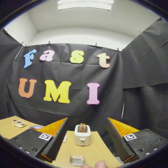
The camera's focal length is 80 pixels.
depth offset the surface at (28, 84) relative to the toaster at (82, 134) (inches)	18
camera depth of the surface at (89, 134) (inches)	16
depth order the surface at (86, 65) vs the surface at (128, 69) - farther	surface at (86, 65)
the surface at (86, 65) ↔ the toaster at (82, 134) distance (inches)	37
depth to the surface at (110, 35) (inches)	46
the surface at (67, 84) distance to camera (inches)	37
est. distance the surface at (28, 84) to the surface at (67, 84) (inches)	23
the surface at (110, 35) to the surface at (128, 69) dist (inches)	39
